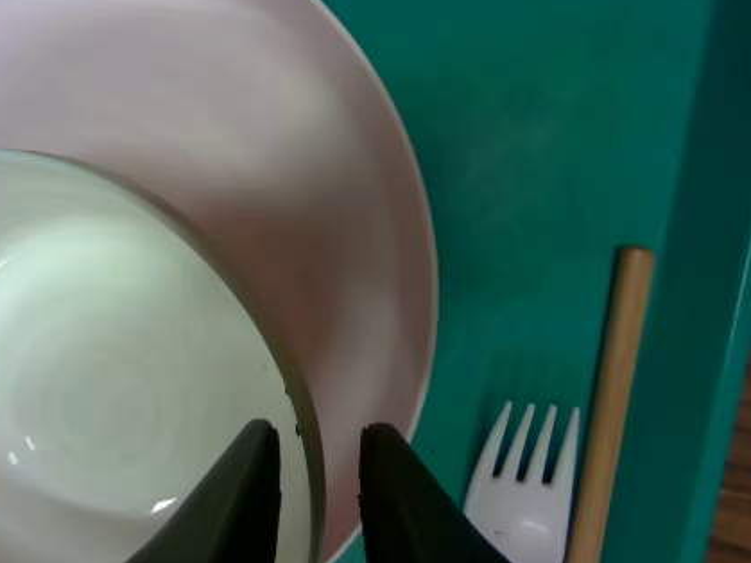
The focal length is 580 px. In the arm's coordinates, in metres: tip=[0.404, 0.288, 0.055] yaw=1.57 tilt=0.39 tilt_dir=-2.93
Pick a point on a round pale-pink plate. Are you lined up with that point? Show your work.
Round pale-pink plate: pixel (198, 65)
Where the gripper would land: (335, 372)
Offset right in the image ≈ -0.035 m
Offset up in the image ≈ 0.076 m
Image right, in the arm's axes = (cos(yaw), sin(yaw)) = (cos(1.57), sin(1.57)) = (0.001, 1.000)
Image up, in the arm's axes = (-sin(yaw), cos(yaw)) = (-1.000, 0.001)
Move = offset right · image right + offset up · image up = -0.035 · (0.001, 1.000) + 0.076 · (-1.000, 0.001) = (-0.076, -0.035) m
New position = tip + move = (0.404, 0.288) + (-0.076, -0.035) = (0.328, 0.253) m
Distance to move = √((-0.076)² + (-0.035)²) = 0.084 m
Lined up (within 0.02 m)? 0.084 ≥ 0.02, so no
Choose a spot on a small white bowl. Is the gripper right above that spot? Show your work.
Small white bowl: pixel (18, 366)
Where the gripper would land: (335, 372)
Offset right in the image ≈ -0.080 m
Offset up in the image ≈ 0.000 m
Image right, in the arm's axes = (cos(yaw), sin(yaw)) = (cos(1.57), sin(1.57)) = (0.001, 1.000)
Image up, in the arm's axes = (-sin(yaw), cos(yaw)) = (-1.000, 0.001)
Move = offset right · image right + offset up · image up = -0.080 · (0.001, 1.000) + 0.000 · (-1.000, 0.001) = (0.000, -0.080) m
New position = tip + move = (0.404, 0.288) + (0.000, -0.080) = (0.404, 0.208) m
Distance to move = √(0.000² + (-0.080)²) = 0.080 m
Lined up (within 0.02 m)? 0.080 ≥ 0.02, so no
